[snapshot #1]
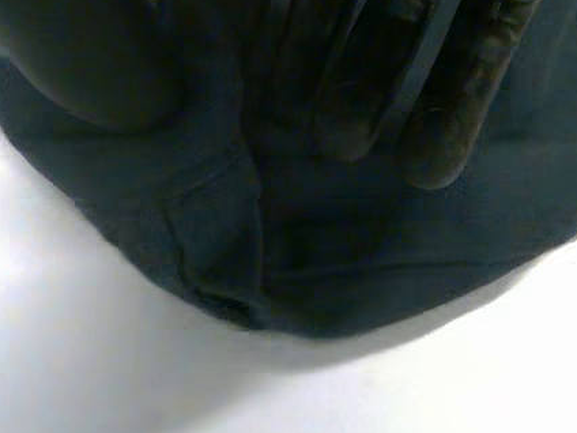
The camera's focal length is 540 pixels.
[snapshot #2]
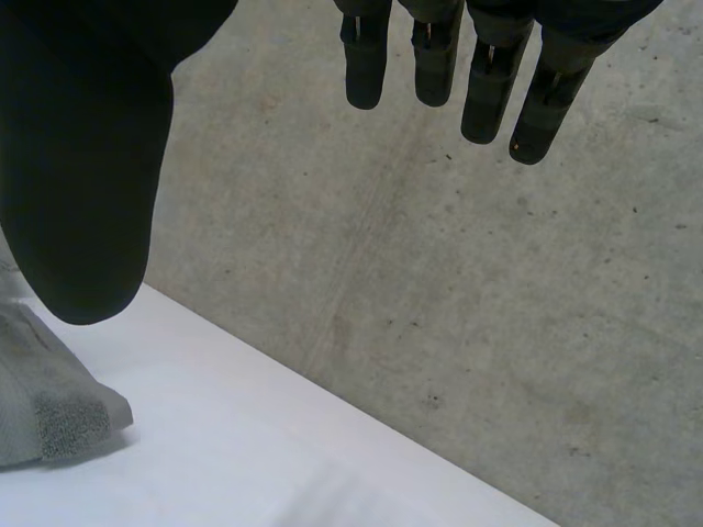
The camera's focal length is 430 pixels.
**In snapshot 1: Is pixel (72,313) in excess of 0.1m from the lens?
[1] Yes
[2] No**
[1] Yes

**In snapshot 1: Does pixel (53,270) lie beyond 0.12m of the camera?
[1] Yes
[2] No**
[1] Yes

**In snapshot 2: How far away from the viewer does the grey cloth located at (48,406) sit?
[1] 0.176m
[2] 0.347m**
[2] 0.347m

